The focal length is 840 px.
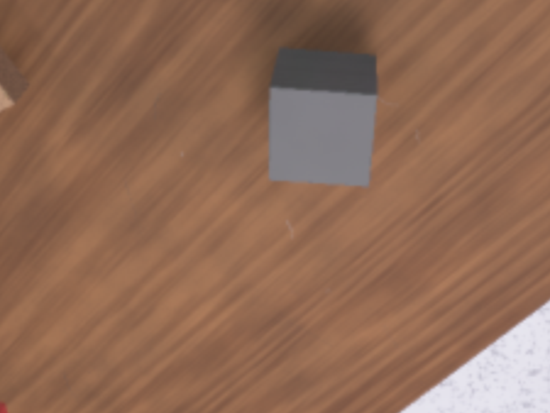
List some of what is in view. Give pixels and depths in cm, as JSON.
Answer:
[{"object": "block", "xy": [321, 116], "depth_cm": 39.1}]

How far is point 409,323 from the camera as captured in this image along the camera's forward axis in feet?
1.685

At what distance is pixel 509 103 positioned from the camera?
43.0 cm

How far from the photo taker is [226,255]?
499mm

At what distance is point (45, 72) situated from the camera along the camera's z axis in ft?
1.470

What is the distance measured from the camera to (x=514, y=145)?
443mm

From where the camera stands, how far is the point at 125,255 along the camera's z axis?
0.505 metres

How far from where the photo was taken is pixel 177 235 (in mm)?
494

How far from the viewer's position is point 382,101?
43.7 centimetres
